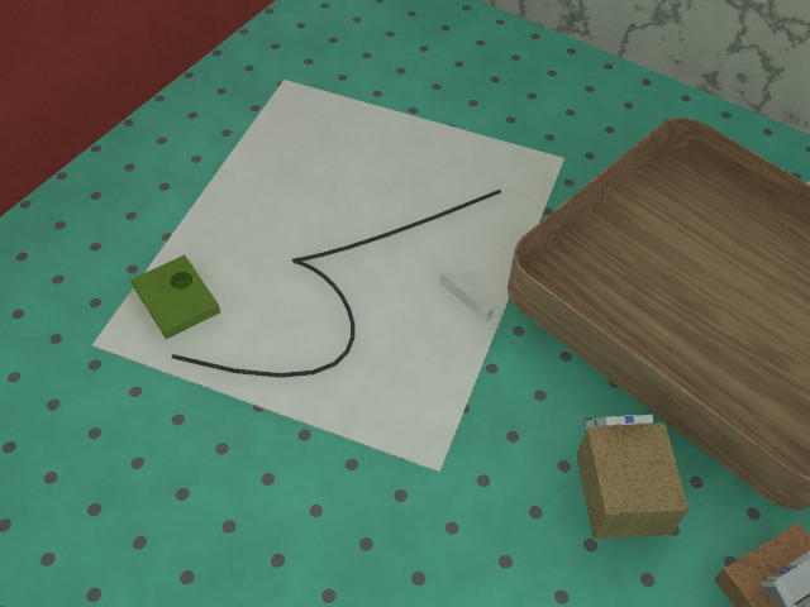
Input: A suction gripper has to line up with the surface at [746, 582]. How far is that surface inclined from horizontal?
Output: 0°.
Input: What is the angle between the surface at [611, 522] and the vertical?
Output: 0°.
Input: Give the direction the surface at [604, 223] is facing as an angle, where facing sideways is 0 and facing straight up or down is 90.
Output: 90°.
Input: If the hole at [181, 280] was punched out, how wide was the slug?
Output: 2 cm.
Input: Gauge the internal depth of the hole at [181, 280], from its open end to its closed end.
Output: 1 cm.
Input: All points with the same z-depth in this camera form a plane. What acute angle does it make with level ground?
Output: 36°.
